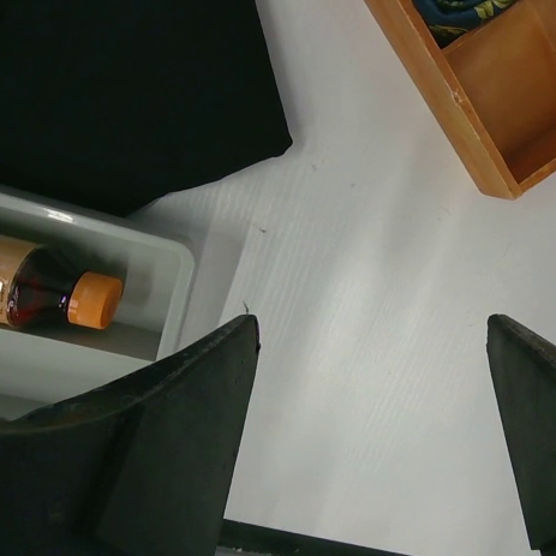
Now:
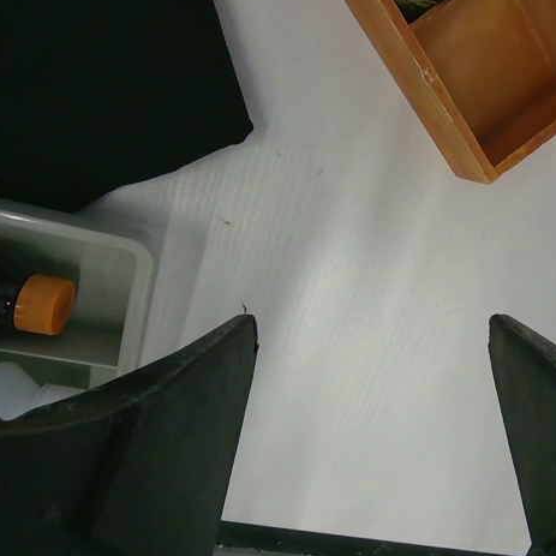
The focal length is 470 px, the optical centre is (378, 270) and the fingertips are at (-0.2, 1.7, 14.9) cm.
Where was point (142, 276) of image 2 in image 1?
[184, 278]
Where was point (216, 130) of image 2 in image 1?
[257, 142]
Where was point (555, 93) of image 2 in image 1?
out of view
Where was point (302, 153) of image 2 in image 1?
[336, 167]
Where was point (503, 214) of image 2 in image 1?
[526, 231]
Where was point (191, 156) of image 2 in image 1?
[233, 167]
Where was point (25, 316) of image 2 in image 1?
[78, 310]
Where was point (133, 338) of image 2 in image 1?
[171, 336]
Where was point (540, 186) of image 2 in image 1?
out of view
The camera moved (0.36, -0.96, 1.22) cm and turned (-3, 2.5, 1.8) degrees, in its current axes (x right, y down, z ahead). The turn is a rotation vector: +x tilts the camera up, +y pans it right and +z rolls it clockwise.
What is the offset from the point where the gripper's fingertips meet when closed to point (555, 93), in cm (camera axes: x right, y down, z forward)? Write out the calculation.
Match in image 1: out of view, so can't triangulate
Depth by eye ~ 28.7 cm
Right of the camera = (x - centre x) * depth / focal length = (555 - 378) * 28.7 / 470 = 10.8 cm
Down from the camera = (y - centre y) * depth / focal length = (93 - 270) * 28.7 / 470 = -10.8 cm
Offset = (right, down, depth) - fingertips = (10.8, -10.8, 28.7) - (-0.2, 1.7, 14.9) = (11.0, -12.5, 13.8) cm
Is that point where the fingertips would close? no
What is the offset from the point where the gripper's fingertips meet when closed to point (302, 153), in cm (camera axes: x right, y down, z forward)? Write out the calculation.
Match in image 1: (336, 167)
Lens distortion: small
Corrected for the turn = (336, 167) rotated by (3, -2.5, -1.8) degrees = (311, 142)
Shift in y = 142 - 153 = -11 px
Pixels from centre = 142 - 270 = -128 px
Depth = (focal length * move down - pixels from centre * move ahead) / shift = (470 * (-0.96) - (-128) * 1.22) / (-11) = (-451.2 - (-156.16)) / (-11) = -295.04 / (-11) = 26.8 cm
Right of the camera = (x - centre x) * depth / focal length = (302 - 378) * 26.8 / 470 = -4.3 cm
Down from the camera = (y - centre y) * depth / focal length = (153 - 270) * 26.8 / 470 = -6.7 cm
Offset = (right, down, depth) - fingertips = (-4.3, -6.7, 26.8) - (-0.2, 1.7, 14.9) = (-4.1, -8.4, 11.9) cm
Is that point where the fingertips would close? no
